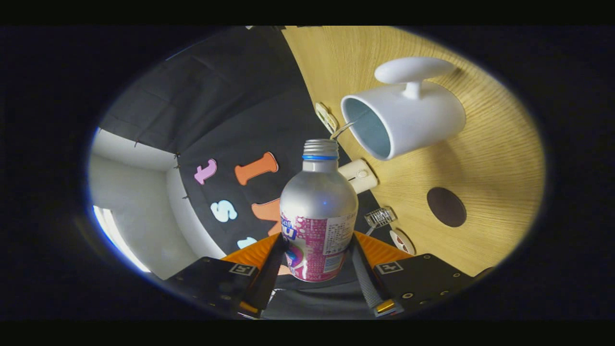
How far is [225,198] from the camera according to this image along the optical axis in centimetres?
96.6

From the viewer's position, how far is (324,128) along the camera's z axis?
0.878m

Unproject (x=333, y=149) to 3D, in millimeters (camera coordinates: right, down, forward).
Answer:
(16, -25, 112)

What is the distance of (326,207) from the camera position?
10.1cm

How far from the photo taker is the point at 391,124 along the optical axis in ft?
0.280

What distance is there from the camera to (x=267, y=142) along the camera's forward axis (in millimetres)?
909

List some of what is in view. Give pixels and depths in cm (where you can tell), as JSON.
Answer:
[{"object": "pale block", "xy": [360, 175], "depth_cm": 50.8}, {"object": "bottle", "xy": [318, 211], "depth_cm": 10.0}, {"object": "tabletop", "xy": [490, 158]}, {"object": "cup", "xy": [408, 117], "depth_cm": 8.2}, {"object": "round disc", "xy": [402, 241], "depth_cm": 44.5}]

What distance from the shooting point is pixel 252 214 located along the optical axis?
943 mm

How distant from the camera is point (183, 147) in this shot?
91.7 centimetres

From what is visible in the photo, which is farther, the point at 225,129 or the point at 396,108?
the point at 225,129

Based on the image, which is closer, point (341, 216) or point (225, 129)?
point (341, 216)

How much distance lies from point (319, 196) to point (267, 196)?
873 mm

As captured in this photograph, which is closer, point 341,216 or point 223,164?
point 341,216

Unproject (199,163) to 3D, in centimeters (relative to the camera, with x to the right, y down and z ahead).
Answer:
(-85.5, -14.3, 98.4)

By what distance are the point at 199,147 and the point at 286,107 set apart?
72.4 cm

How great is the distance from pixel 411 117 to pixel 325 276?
16.3 cm

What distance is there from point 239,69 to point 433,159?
90.2 centimetres

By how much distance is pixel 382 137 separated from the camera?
12.6cm
